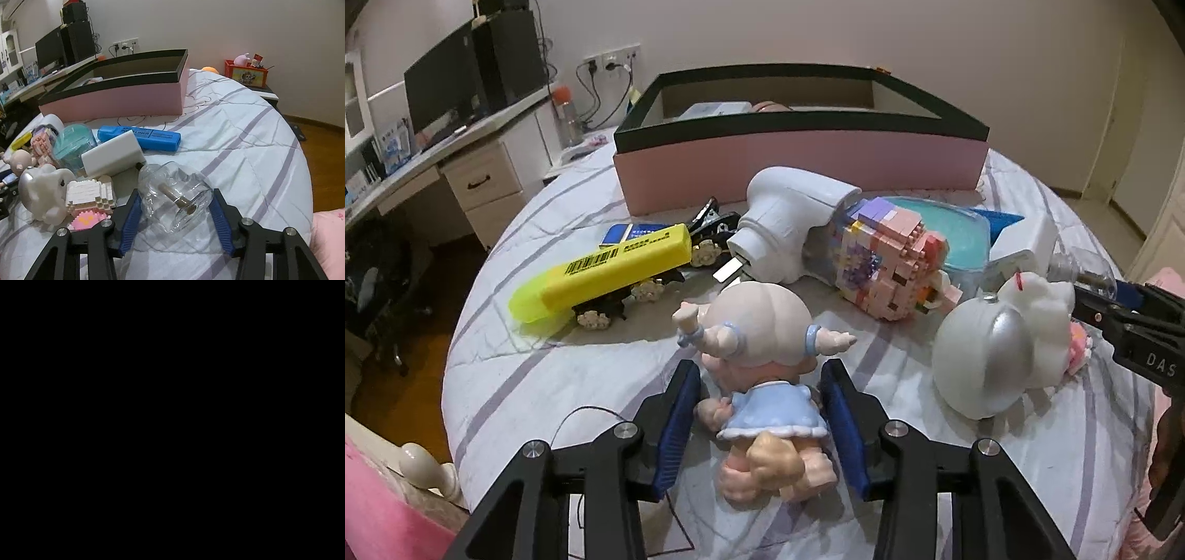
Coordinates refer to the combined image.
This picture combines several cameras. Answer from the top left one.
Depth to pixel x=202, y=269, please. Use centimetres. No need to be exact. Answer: 7 centimetres
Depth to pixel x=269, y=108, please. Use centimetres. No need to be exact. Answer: 21 centimetres
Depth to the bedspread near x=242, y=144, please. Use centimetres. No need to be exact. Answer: 15 centimetres
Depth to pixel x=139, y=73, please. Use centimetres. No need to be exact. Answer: 39 centimetres
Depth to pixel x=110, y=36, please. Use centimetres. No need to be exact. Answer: 113 centimetres
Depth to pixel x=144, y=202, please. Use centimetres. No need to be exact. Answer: 11 centimetres
